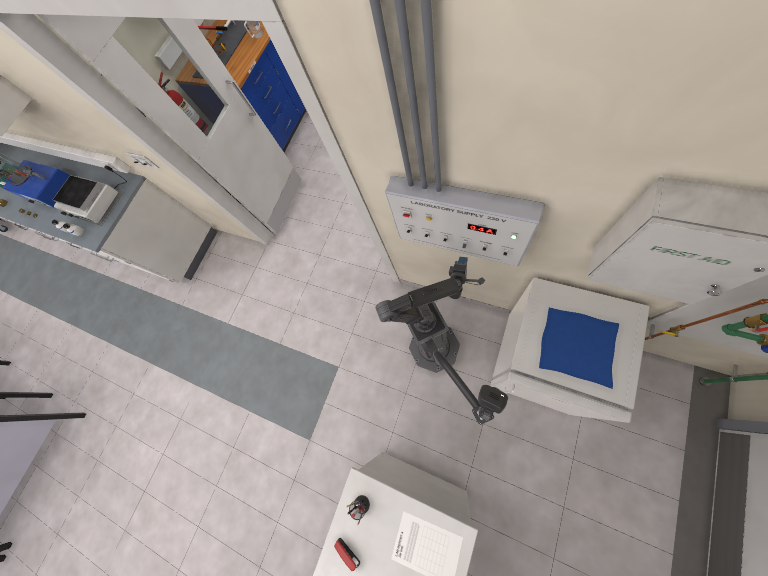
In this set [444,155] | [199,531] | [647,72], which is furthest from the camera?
[199,531]

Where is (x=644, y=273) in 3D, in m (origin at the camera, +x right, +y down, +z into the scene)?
(0.910, -0.051, 1.112)

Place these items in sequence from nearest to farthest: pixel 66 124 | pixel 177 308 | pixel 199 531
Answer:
pixel 66 124, pixel 199 531, pixel 177 308

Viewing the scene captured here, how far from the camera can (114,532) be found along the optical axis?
2.597 metres

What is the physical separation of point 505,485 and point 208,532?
226.2 cm

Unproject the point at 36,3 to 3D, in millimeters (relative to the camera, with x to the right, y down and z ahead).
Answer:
(-1241, -1016, 1137)

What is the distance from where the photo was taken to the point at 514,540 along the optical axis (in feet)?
6.763

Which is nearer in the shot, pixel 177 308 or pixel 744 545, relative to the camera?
pixel 744 545

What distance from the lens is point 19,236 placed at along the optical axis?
4057 mm

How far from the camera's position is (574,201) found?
3.679 feet

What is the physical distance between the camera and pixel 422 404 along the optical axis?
2.441 m

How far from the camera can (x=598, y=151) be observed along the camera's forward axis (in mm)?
903

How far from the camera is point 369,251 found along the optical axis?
2.966 m

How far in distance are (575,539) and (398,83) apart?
269.1 centimetres

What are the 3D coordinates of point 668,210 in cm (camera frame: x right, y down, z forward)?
(78.0, -21.3, 87.3)

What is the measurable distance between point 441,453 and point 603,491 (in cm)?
103.6

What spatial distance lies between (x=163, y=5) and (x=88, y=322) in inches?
144.13

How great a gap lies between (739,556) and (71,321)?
18.412 ft

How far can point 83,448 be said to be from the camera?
2900 millimetres

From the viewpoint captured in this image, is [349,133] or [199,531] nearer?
[349,133]

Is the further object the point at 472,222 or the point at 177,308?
the point at 177,308

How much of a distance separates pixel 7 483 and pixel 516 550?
396.2 centimetres

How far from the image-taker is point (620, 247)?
1.044 metres
